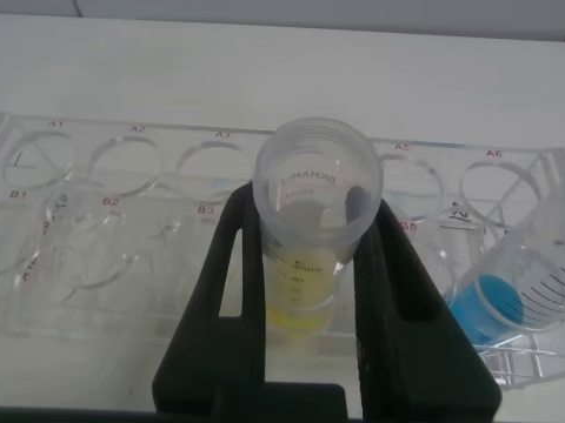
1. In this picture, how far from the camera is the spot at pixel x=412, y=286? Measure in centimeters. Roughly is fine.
It's roughly 9 cm from the lens.
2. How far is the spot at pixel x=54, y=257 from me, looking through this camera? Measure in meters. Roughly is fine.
Depth: 0.21 m.
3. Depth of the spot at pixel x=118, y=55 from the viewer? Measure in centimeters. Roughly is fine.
I'd say 30 cm.
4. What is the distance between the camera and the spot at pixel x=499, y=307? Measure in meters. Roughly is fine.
Roughly 0.13 m.
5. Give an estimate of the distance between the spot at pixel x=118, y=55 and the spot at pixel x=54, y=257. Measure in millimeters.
~176 mm
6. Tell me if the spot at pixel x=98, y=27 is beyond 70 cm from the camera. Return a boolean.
False
